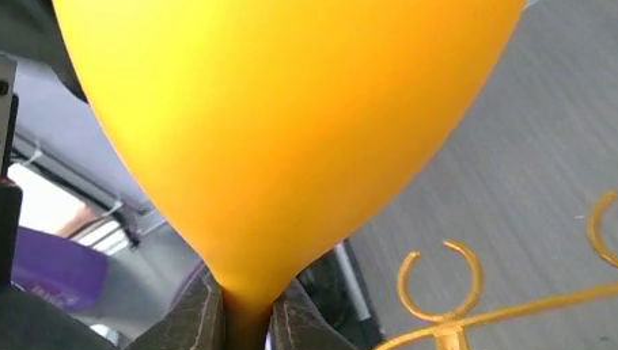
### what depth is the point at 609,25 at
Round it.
65 cm.

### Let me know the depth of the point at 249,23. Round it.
7 cm.

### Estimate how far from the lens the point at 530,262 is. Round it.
57 cm.

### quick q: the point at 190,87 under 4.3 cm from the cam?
No.

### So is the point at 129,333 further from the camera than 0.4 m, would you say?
Yes.

